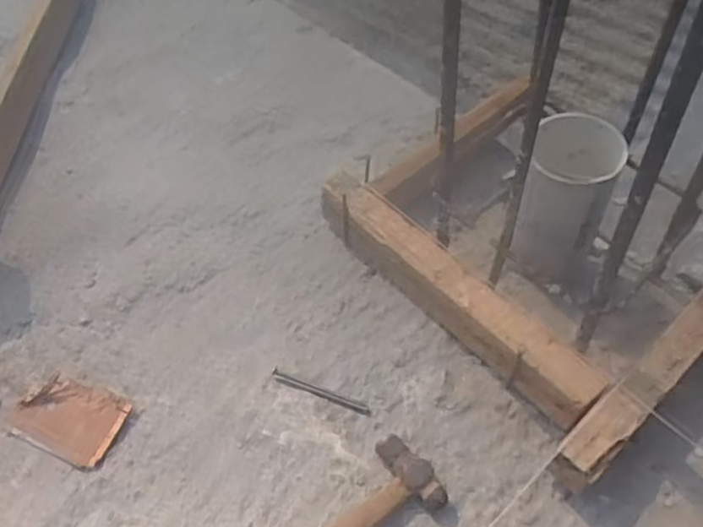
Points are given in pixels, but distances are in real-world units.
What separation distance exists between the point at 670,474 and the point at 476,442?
18.1cm

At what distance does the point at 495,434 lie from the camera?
62.0cm

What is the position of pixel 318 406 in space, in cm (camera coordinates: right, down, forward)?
(-3.3, 14.6, 64.1)

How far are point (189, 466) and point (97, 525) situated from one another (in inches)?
3.83

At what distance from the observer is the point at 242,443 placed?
0.631m

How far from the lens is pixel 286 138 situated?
0.858 metres

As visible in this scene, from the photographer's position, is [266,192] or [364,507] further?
[266,192]

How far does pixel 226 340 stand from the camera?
27.35 inches

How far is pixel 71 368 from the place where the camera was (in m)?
0.697

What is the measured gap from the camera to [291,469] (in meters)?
0.609

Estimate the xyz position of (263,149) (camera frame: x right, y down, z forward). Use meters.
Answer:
(-0.120, -0.156, 0.855)

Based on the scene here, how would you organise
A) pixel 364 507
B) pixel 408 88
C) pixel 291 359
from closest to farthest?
pixel 364 507
pixel 291 359
pixel 408 88

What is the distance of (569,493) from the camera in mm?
586

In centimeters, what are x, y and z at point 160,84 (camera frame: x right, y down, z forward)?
(-28.7, -26.8, 93.9)

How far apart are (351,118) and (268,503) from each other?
0.514 m

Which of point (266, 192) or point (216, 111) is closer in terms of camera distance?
point (266, 192)

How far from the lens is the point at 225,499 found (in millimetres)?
600

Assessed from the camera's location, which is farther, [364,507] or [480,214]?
[480,214]

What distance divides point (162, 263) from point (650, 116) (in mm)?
556

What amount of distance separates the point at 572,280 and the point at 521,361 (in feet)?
0.455

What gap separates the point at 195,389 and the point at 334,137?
1.280 ft

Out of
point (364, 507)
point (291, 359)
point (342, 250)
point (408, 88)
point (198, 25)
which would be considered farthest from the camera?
point (198, 25)

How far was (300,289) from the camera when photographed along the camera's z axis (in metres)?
0.728
